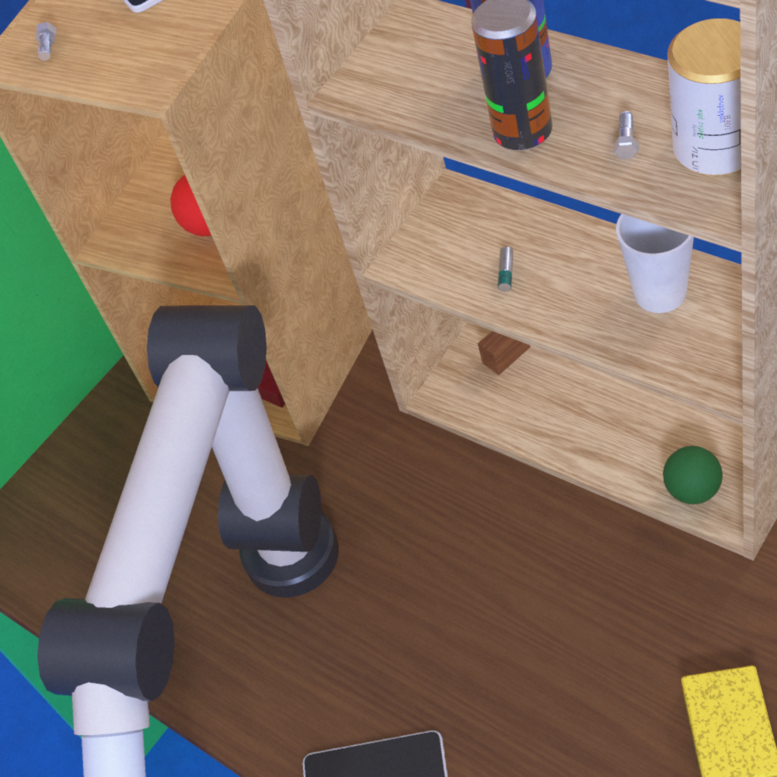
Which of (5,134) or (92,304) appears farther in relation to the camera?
(92,304)

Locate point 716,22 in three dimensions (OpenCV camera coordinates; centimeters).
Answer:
(26.1, -29.2, 115.1)

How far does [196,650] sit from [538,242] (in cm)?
59.1

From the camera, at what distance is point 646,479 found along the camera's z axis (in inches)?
63.83

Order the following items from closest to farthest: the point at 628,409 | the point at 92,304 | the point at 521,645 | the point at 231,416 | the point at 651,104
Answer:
the point at 651,104 < the point at 231,416 < the point at 521,645 < the point at 628,409 < the point at 92,304

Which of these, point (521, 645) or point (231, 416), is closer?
point (231, 416)

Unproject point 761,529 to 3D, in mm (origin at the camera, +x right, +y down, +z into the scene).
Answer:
(395, 149, 1531)

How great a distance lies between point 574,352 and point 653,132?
0.879 ft

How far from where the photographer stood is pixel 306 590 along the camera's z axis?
1627mm

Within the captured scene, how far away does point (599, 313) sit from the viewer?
1.458 meters

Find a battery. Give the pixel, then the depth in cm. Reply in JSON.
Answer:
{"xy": [505, 269], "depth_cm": 149.8}

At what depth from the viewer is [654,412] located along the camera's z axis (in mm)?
1672

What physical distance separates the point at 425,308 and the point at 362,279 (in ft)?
0.526

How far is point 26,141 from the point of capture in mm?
1506

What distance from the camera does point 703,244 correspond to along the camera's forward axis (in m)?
2.734

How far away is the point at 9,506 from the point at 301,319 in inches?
17.79

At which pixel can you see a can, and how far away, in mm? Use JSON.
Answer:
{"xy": [513, 72], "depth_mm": 1188}

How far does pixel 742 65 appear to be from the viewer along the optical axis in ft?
3.303

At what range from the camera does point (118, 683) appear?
122.8cm
